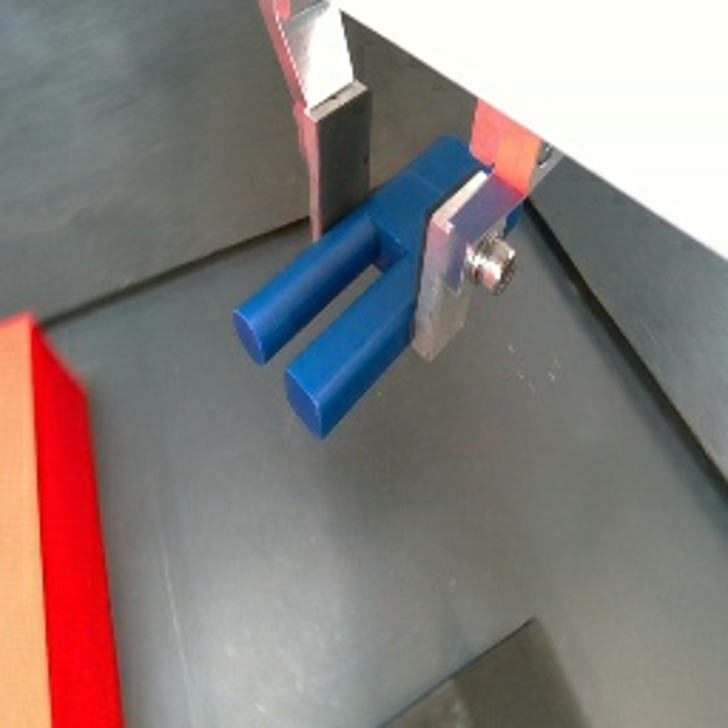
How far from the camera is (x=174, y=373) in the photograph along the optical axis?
243 millimetres

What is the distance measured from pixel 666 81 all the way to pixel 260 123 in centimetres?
23.9

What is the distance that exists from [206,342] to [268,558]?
10.0 cm

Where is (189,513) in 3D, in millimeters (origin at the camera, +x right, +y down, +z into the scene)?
(-79, 52, 212)

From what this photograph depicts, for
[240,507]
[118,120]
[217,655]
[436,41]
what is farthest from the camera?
[118,120]

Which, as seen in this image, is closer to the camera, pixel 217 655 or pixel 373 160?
pixel 217 655

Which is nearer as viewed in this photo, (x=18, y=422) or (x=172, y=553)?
(x=18, y=422)

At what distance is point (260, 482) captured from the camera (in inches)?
8.58

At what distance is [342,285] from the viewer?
15.8 centimetres

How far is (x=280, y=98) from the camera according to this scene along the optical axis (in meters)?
0.26

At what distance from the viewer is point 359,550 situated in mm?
205

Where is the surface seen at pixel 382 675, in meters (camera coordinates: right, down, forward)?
(0.011, 0.096, 0.184)

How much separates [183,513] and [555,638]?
173 mm

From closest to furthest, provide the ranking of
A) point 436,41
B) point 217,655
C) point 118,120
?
point 436,41 < point 217,655 < point 118,120

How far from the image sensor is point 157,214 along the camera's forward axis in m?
0.25

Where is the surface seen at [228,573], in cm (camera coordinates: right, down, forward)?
(-5.7, 7.0, 20.1)

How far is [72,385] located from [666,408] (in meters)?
0.30

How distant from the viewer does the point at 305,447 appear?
225mm

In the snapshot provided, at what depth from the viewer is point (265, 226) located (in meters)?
0.27

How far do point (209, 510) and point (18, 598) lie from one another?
7.7 cm

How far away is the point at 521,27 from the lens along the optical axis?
67mm

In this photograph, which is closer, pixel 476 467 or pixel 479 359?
pixel 476 467

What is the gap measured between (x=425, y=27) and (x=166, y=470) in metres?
0.20
